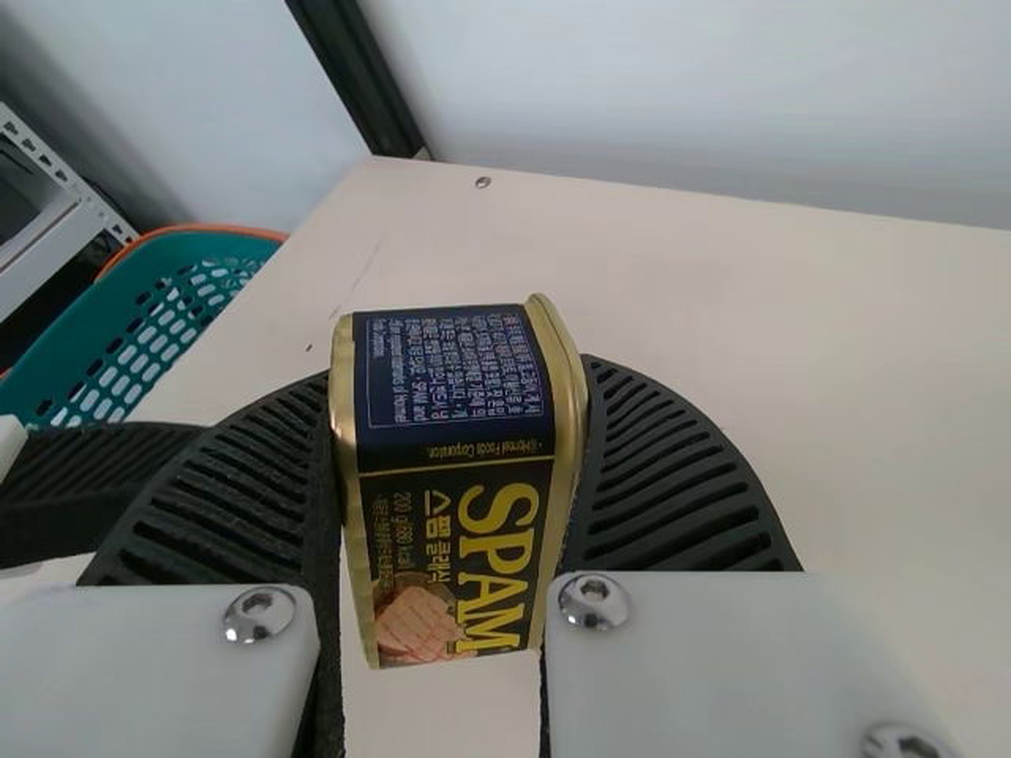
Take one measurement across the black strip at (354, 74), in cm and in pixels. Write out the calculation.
Actual size ≈ 5.4 cm
Edges: (335, 86), (385, 58)
Size in pixels = sqrt((385 - 335)^2 + (86 - 58)^2) = 57 px
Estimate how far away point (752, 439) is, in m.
0.34
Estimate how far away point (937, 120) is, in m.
0.38
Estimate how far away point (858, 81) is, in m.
0.38
